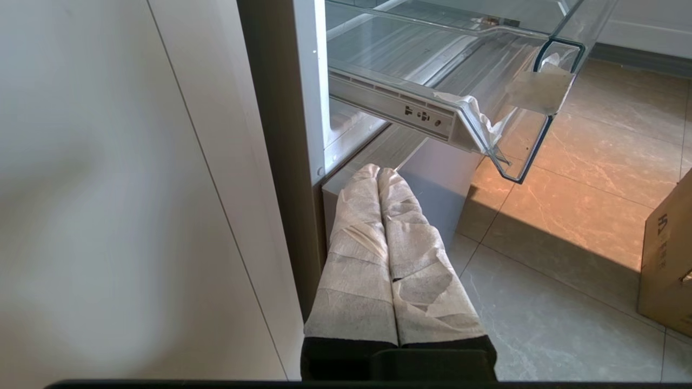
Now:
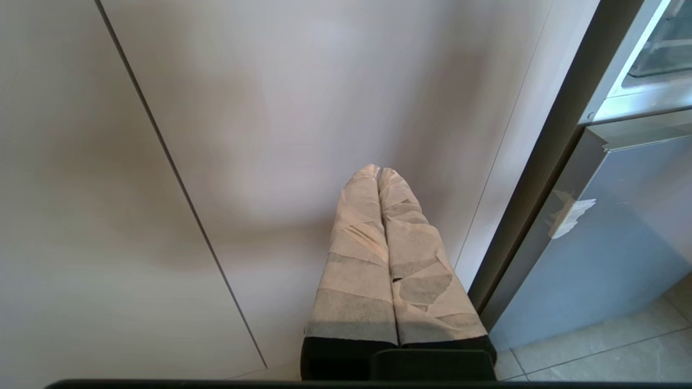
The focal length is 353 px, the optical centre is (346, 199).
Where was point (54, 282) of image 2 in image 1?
out of view
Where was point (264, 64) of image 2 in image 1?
out of view
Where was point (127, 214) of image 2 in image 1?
out of view
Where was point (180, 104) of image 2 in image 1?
out of view
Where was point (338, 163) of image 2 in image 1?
[128, 321]
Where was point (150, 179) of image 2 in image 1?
out of view
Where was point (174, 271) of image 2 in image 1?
out of view
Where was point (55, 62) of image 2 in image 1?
out of view
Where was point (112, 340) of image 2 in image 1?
out of view
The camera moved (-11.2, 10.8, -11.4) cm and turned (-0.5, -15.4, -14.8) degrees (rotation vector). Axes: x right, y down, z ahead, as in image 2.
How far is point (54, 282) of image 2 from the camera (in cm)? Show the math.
Match in image 1: out of view, so can't triangulate
Depth by eye ≈ 46.3 cm
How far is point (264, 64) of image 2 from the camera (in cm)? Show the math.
Match in image 1: out of view, so can't triangulate
Depth by eye ≈ 33.9 cm
